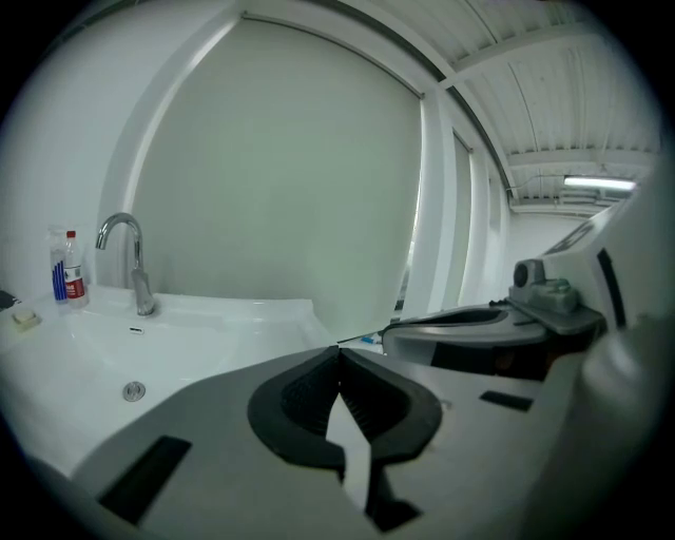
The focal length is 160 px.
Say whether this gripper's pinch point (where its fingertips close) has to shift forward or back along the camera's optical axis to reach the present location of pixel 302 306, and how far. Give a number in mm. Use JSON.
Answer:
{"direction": "forward", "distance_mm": 409}

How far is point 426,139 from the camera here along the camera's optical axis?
3.178 ft

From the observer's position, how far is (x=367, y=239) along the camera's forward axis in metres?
0.889

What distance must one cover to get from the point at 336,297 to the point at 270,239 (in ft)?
1.475

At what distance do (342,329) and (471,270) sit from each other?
1.669m

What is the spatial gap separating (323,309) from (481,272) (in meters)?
1.792

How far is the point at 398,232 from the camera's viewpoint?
39.48 inches

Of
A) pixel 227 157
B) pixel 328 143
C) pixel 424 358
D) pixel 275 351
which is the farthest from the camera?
pixel 328 143

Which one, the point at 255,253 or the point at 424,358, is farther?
the point at 255,253

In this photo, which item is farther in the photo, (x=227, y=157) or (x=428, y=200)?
(x=428, y=200)

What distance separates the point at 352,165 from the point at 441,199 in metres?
0.648

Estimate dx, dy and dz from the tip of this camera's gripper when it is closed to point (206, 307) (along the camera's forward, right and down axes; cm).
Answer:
(26.2, -38.3, 5.6)

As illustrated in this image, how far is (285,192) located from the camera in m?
0.633

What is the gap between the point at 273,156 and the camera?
0.577 metres

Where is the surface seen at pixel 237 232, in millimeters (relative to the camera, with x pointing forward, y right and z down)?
(567, -398, -147)

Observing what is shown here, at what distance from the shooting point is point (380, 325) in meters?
1.073

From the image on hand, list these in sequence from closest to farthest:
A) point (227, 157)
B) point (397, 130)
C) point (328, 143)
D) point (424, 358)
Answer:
point (424, 358), point (227, 157), point (328, 143), point (397, 130)

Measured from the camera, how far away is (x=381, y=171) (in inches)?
33.91

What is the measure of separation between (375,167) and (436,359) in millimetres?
1021

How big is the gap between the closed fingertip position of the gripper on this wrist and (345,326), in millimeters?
855

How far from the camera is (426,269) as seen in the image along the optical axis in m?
1.003

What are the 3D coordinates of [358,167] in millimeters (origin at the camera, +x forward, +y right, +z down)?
(781, 112, -561)

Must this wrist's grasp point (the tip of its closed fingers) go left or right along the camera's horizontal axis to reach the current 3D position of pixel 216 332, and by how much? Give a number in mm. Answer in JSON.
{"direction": "left", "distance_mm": 311}

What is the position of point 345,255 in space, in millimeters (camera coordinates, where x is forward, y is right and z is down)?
(833, 41, -71)

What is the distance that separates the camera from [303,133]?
61.2cm

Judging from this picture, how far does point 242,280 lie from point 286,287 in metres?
0.196

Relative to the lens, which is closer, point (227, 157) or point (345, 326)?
point (227, 157)
